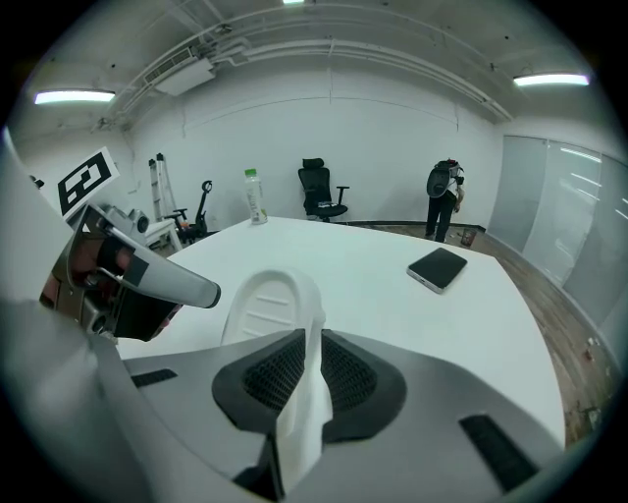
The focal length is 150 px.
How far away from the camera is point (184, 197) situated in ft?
7.352

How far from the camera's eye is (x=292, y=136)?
6.180ft

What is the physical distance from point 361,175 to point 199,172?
2.851 metres

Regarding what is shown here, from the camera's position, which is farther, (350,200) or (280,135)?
(350,200)

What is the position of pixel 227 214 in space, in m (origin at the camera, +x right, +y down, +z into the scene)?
(-1.632, -0.764, 2.473)

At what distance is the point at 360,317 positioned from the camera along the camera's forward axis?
19.1 centimetres

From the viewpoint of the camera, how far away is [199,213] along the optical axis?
1762 millimetres

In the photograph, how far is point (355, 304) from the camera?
213mm

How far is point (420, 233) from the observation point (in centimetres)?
232.5

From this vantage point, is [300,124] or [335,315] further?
[300,124]

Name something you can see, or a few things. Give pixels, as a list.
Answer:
- ribbed dish [265,305]

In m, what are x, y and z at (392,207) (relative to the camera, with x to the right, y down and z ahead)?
(1.439, -0.887, 2.487)

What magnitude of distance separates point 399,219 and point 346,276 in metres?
2.924

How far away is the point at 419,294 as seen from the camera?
0.692 feet

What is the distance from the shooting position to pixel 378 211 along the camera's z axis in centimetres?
253.6

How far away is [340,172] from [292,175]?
78.0 centimetres

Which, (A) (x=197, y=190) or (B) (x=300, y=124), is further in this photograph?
(A) (x=197, y=190)

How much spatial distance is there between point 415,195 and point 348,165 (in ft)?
4.580
